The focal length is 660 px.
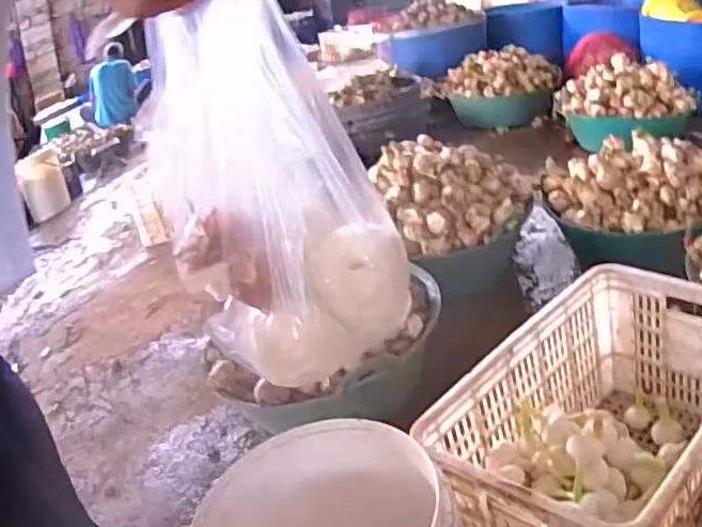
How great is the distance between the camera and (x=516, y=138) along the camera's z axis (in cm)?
271.6

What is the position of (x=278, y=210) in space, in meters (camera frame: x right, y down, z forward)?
(-0.053, -0.038, 0.475)

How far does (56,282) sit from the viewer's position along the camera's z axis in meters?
2.743

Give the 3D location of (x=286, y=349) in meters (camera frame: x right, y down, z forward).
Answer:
(-0.049, 0.061, 0.490)

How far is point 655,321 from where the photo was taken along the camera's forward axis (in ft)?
3.479

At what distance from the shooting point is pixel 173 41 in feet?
1.571

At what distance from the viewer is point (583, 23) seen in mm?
2996

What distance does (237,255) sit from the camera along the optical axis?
0.476 metres

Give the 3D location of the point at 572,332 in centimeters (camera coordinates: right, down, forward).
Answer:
(37.5, 11.5, 106.7)

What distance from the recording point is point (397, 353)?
1246 mm

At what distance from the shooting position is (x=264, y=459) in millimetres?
796

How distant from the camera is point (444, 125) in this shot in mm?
2982
